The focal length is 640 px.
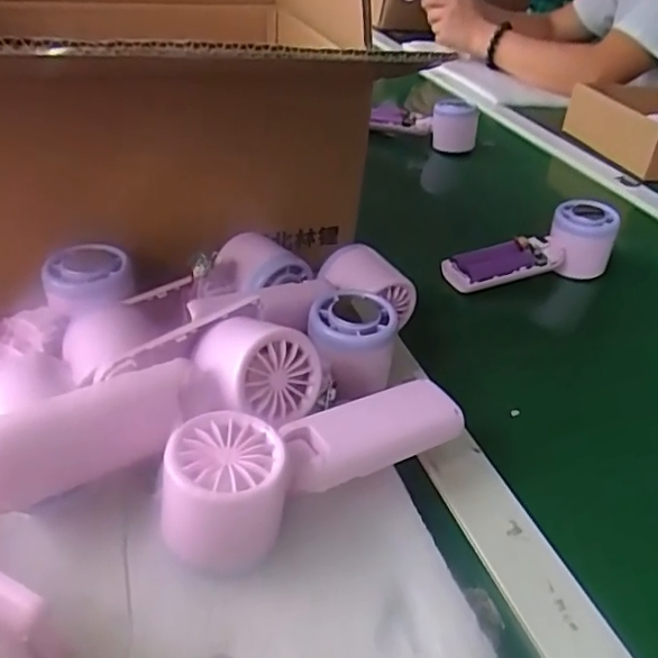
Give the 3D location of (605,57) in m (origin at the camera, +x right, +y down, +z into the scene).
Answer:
(0.455, -0.445, 1.056)

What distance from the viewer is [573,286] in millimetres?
594

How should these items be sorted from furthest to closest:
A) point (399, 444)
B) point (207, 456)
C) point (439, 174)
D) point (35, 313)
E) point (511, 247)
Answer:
point (439, 174) > point (511, 247) > point (35, 313) > point (399, 444) > point (207, 456)

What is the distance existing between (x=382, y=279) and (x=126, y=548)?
236 millimetres

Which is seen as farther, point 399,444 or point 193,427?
point 399,444

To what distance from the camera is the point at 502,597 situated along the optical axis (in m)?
0.32

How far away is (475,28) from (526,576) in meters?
1.12

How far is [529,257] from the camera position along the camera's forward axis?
556 millimetres

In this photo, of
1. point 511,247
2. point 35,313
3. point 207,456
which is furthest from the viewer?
point 511,247

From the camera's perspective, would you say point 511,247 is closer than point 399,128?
Yes

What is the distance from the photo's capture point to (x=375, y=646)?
27.5cm

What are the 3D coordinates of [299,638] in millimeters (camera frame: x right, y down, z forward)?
(-13, 133, 277)

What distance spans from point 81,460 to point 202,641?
0.310 ft

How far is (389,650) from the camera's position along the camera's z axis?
27.4cm

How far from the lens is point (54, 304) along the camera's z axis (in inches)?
15.86

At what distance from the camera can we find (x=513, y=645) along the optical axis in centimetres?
29.3

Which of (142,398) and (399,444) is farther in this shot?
(399,444)

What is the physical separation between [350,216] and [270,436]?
330 mm

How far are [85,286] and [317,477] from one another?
201 mm

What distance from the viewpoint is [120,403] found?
0.29 m

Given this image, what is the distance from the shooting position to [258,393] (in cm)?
32.7

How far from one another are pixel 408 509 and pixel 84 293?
0.24m

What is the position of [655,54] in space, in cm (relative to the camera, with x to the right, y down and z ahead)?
(52.1, -43.9, 102.7)
